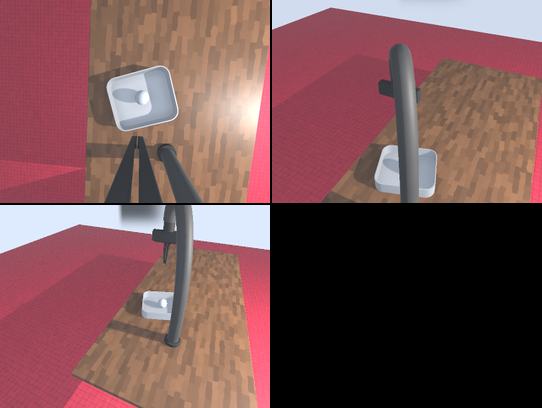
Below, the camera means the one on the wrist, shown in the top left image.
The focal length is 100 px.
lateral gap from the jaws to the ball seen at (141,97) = right by 12 mm
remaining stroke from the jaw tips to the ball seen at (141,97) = 285 mm
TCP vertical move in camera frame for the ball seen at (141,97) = up
